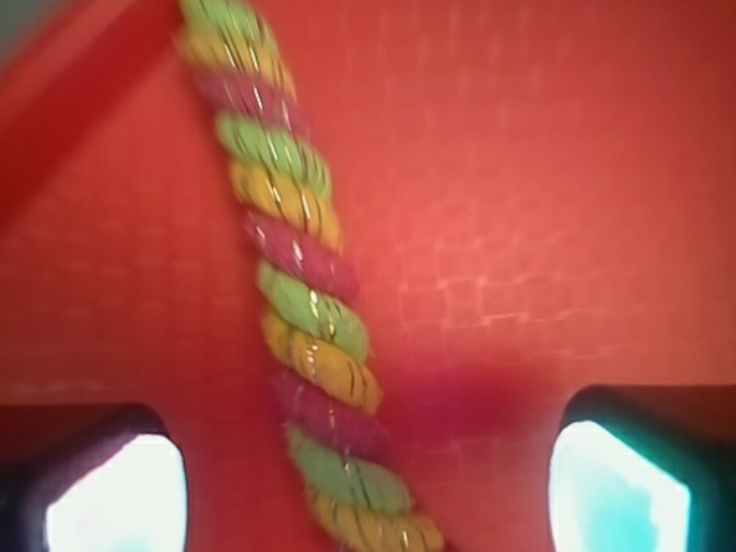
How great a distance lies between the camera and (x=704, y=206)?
11.2 cm

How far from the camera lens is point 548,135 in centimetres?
11.0

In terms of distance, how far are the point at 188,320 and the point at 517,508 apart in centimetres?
8.0

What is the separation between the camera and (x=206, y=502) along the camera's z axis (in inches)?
3.85

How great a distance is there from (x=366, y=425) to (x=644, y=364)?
0.064m

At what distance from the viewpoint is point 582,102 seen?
4.39 inches

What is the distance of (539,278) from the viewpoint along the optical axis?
10.7 centimetres

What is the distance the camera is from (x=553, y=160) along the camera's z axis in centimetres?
11.0

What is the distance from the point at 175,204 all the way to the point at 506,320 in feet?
0.249

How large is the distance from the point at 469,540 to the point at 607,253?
6.9 centimetres

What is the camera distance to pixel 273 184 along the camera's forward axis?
0.307ft

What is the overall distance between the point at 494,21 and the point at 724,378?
0.098 metres

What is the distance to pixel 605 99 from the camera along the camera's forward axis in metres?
0.112

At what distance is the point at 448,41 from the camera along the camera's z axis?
4.36 inches

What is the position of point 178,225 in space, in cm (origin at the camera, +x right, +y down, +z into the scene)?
(-4.1, -1.1, 10.2)

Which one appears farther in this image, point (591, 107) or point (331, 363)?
point (591, 107)

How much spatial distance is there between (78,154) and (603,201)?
11.8 cm

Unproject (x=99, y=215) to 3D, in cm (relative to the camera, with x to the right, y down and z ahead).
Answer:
(-5.9, -1.3, 10.2)

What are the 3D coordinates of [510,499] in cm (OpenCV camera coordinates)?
(3.0, 4.7, 10.3)
